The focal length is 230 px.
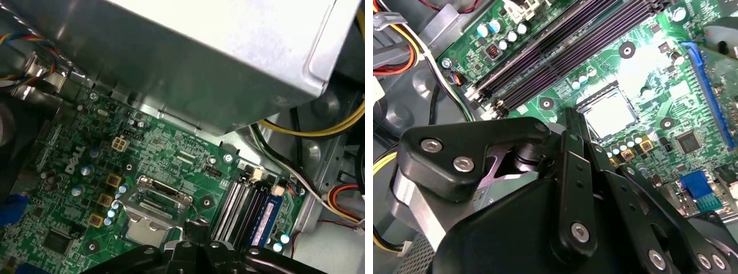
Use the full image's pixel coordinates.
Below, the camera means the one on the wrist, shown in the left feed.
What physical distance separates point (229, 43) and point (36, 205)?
0.212 meters

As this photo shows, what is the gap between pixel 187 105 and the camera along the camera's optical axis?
14.6cm

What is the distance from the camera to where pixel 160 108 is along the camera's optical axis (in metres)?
0.202

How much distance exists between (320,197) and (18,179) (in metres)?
0.244

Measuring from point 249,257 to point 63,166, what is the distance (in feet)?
0.560

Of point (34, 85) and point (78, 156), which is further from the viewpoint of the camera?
point (78, 156)

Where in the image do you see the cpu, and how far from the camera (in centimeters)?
[146, 232], 19.2 centimeters

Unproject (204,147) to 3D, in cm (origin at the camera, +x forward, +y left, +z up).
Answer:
(20.5, -2.0, -0.8)

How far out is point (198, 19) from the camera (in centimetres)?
6.4

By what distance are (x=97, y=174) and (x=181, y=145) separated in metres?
0.079

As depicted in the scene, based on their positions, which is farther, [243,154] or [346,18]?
[243,154]

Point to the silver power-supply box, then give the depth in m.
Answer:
(228, 57), 0.065 m

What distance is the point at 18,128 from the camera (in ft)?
0.452

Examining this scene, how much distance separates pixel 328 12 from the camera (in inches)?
2.57

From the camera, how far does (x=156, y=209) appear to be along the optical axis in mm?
184

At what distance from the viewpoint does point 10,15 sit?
118 mm

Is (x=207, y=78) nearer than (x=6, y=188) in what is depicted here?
Yes

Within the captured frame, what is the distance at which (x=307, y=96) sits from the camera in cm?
6.6

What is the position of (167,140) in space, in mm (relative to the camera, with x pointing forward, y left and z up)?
(205, 14, -1)
